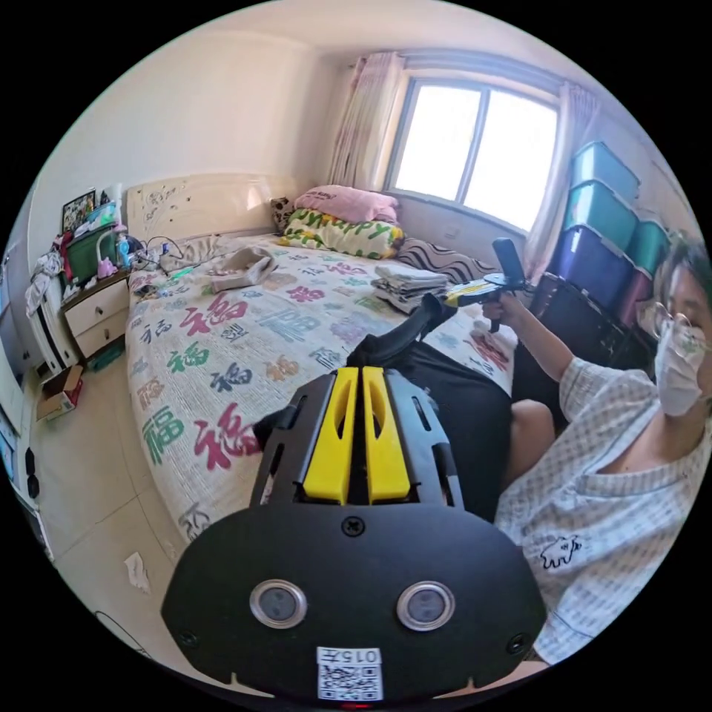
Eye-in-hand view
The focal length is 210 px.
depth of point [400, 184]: 1.66 meters.
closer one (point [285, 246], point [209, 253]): Point [209, 253].
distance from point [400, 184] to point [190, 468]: 2.55 meters.
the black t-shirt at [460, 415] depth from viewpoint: 0.41 meters.
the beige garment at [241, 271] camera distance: 0.74 meters.
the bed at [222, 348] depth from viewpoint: 0.44 meters.
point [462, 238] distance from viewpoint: 1.42 meters.
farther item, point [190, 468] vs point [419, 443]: Point [190, 468].
